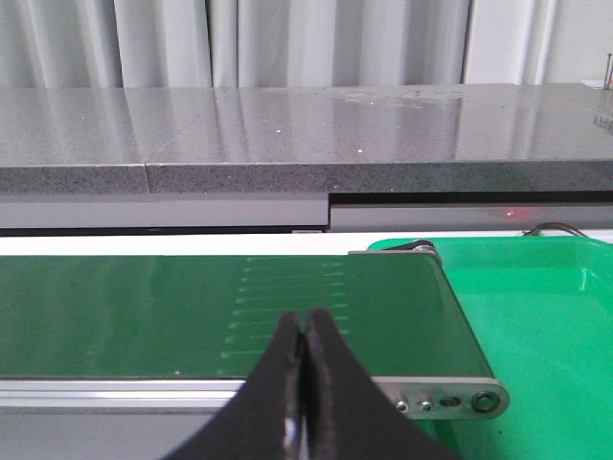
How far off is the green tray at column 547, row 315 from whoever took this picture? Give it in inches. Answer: 17.3 inches.
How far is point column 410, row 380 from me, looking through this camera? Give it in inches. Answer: 10.6 inches.
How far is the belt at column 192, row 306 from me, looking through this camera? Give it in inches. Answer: 13.6 inches.
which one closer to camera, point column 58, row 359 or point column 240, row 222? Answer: Point column 58, row 359.
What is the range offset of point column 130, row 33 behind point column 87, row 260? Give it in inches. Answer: 26.1 inches.
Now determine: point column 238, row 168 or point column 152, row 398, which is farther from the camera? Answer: Point column 238, row 168.
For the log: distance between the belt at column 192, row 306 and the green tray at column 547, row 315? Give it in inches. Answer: 12.6 inches.
